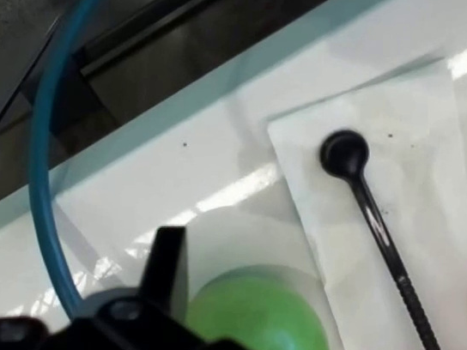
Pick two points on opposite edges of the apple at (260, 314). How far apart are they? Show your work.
Real size ≈ 6.1 cm
Edges: (203, 286), (328, 347)
Size in pixels = √((328 − 203)² + (347 − 286)²) = 139 px
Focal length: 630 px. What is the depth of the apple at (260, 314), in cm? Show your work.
Distance = focal length × real size ÷ size in pixels = 630 × 6.1 ÷ 139 = 27.6 cm
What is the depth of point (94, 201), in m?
0.277
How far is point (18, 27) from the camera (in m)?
1.077
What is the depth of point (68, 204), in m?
0.277
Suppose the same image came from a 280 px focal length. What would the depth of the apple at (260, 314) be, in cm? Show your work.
Distance = focal length × real size ÷ size in pixels = 280 × 6.1 ÷ 139 = 12.3 cm
